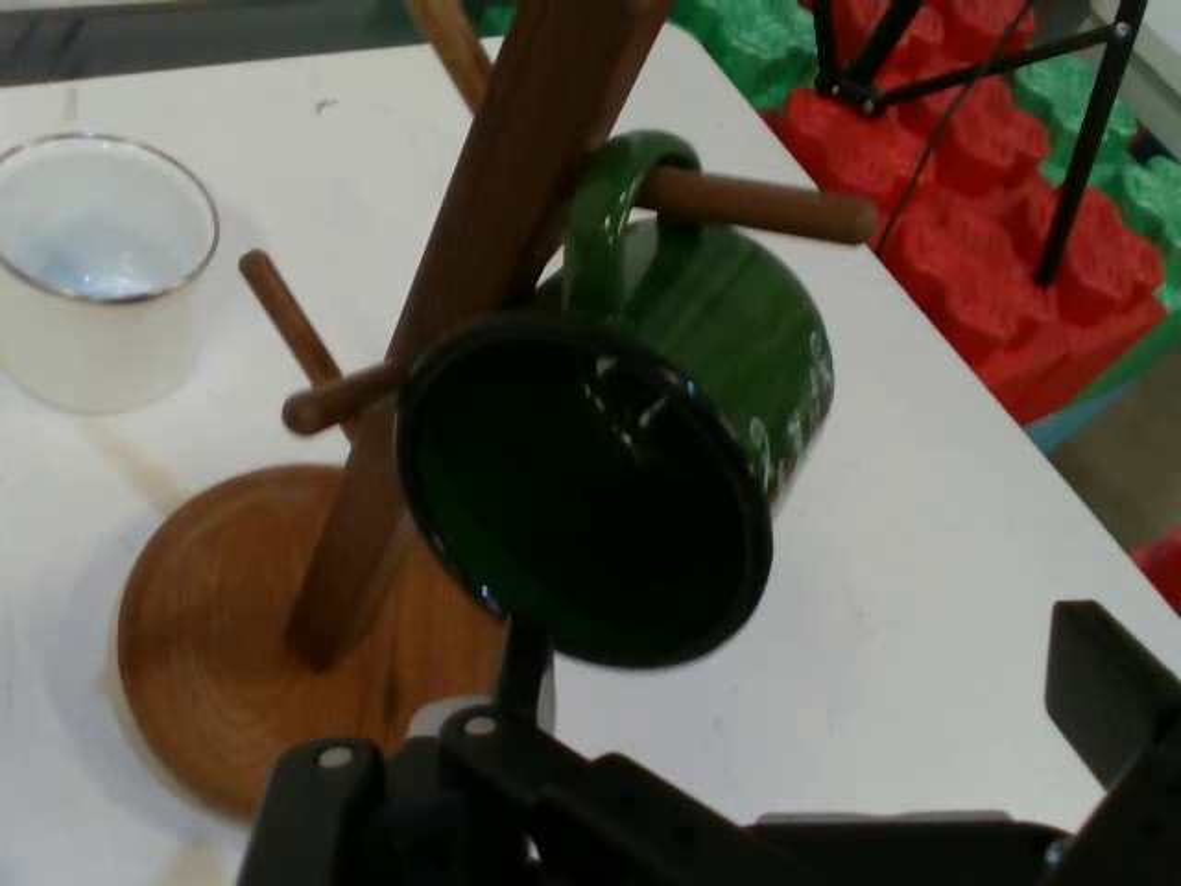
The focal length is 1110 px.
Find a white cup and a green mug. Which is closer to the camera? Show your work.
White cup: at (107, 226), depth: about 48.2 cm
Green mug: at (604, 438), depth: about 30.9 cm
Comparison: 30.9 < 48.2
Closer to the camera: green mug
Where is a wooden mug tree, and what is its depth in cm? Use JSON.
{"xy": [288, 617], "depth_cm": 42.4}
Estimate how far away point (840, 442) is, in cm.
61.6
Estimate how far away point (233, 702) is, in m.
0.410
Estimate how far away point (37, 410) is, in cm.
46.2
